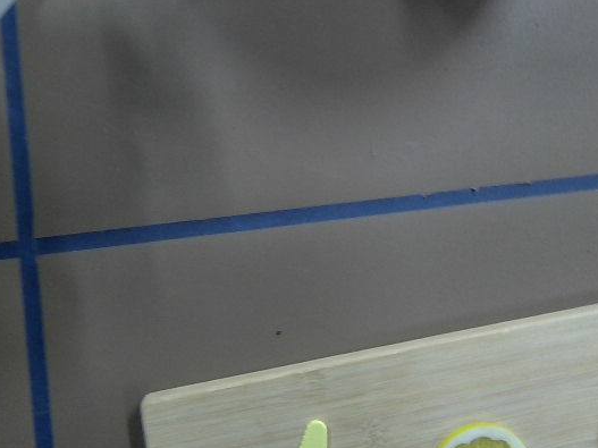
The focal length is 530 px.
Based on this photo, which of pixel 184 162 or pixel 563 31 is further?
pixel 563 31

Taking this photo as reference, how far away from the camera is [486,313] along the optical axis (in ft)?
1.065

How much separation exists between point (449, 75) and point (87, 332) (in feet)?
0.868

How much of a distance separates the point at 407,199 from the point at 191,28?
0.165m

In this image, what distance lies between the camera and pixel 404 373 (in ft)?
0.988

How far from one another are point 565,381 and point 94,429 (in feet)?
0.889

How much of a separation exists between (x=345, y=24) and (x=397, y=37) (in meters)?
0.033

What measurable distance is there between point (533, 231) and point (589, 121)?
0.080 metres

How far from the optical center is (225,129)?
31.0cm

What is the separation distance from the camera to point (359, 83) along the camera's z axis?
1.058 feet

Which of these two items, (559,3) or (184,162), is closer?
(184,162)

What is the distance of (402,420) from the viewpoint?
0.299 metres

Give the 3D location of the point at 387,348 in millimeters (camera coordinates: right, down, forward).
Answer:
(50, 71, 305)

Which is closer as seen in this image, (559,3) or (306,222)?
(306,222)

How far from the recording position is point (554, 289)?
0.331 meters

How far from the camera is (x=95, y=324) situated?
0.294 m

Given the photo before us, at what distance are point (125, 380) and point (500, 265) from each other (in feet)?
0.761

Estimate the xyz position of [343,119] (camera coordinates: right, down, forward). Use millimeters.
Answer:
(27, -63, 320)

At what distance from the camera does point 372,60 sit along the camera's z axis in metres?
0.324

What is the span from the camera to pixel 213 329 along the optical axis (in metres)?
0.302

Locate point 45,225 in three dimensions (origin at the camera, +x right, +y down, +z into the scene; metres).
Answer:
(-0.144, 0.001, 0.294)
